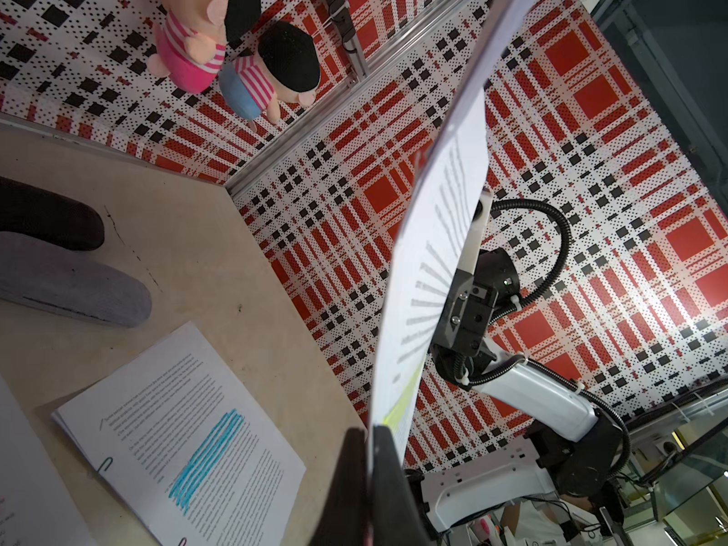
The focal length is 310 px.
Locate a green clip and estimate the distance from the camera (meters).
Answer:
(104,465), 0.301 meters

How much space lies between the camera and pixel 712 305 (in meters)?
0.668

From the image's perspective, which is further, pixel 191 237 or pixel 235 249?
pixel 235 249

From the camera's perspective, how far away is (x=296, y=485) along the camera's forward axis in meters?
0.496

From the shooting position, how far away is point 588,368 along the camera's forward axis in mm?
729

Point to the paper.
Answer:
(434,245)

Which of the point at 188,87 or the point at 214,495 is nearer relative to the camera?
the point at 214,495

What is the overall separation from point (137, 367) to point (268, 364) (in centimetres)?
24.2

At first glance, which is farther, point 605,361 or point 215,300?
point 605,361

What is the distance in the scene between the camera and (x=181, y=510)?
1.109 ft

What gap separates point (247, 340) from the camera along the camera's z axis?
22.62 inches

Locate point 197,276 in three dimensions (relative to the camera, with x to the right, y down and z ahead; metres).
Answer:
(-0.298, 0.006, 0.551)

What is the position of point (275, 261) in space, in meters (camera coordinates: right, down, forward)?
(-0.255, -0.031, 0.891)

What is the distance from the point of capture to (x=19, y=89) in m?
0.423

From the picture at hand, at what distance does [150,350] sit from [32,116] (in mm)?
376

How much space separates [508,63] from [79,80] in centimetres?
83.1

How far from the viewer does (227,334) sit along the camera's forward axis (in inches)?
21.21

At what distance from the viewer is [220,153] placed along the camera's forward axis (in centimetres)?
74.8

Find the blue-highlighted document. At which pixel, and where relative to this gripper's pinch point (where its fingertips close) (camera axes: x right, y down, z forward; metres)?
(188, 425), offset (-0.226, 0.133, 0.299)

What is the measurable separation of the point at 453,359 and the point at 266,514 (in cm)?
32.9
